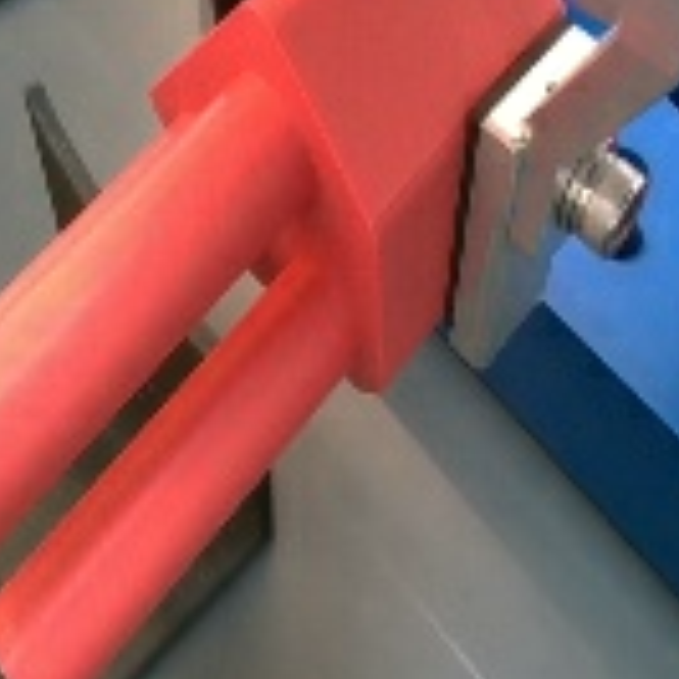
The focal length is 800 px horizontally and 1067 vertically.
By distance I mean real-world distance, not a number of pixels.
point column 589, row 523 ↔ point column 104, row 298 distance ... 22 centimetres
point column 610, row 441 ↔ point column 191, row 160 distance ... 19 centimetres
point column 22, row 130 ↔ point column 247, row 446 distance ... 28 centimetres
farther target (point column 104, row 298, point column 610, row 441) ... point column 610, row 441
